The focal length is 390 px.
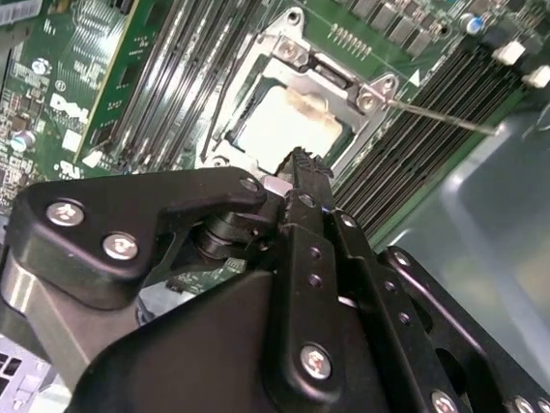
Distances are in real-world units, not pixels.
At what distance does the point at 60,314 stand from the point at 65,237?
0.042 ft

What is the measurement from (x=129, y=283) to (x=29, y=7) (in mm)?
128

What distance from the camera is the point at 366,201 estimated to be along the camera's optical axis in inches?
8.86

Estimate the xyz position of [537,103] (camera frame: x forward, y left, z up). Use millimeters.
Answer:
(183, -128, 50)

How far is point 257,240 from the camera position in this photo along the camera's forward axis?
0.370 ft

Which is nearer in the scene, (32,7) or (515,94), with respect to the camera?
(32,7)

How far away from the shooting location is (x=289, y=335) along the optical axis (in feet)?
0.215

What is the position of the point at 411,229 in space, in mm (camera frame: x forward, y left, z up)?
(227, -81, -14)

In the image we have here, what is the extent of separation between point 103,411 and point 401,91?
0.183 m

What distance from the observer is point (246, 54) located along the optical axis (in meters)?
0.178

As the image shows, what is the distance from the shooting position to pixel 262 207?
11.5 cm

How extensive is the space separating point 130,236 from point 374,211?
0.179 metres

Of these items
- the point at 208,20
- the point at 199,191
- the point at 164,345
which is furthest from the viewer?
the point at 208,20

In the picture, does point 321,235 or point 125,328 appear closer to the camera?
point 125,328

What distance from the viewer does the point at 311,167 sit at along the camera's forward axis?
0.155 meters

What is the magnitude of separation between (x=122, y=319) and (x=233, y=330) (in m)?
0.020

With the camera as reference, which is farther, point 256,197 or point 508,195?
point 508,195

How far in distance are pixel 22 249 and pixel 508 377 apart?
10.3cm

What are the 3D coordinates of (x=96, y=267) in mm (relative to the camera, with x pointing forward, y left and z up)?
(64, 30, -10)

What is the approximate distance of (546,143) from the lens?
0.172m

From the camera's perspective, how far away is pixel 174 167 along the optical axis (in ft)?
0.705

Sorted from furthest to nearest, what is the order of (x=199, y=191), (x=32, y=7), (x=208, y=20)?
(x=208, y=20)
(x=32, y=7)
(x=199, y=191)

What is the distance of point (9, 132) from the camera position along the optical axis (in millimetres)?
204
